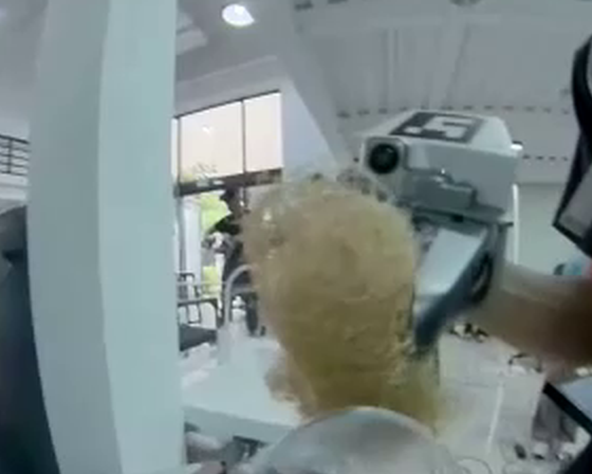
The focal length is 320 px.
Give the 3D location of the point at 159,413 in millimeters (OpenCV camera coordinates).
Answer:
(-271, 351, 534)

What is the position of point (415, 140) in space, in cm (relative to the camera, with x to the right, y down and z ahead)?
(6.5, -5.4, 17.6)

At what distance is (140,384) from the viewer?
1.629ft

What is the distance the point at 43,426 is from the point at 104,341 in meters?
0.622

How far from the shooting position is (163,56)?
2.060ft

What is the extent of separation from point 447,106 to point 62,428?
4.228m

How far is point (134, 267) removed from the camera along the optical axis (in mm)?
514

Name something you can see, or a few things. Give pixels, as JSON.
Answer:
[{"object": "clear cup", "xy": [364, 439]}, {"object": "scrubber", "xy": [339, 299]}]

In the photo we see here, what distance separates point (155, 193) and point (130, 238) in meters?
0.112

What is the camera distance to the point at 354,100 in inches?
138.11

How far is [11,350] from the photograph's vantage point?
2.232 ft

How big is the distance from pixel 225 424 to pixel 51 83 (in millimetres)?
821

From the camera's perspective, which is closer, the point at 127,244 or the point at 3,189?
the point at 127,244

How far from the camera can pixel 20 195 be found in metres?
4.348

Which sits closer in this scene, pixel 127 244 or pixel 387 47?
pixel 127 244

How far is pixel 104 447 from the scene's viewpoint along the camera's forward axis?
0.433m

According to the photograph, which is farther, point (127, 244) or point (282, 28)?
point (282, 28)

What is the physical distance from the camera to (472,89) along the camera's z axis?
10.321ft
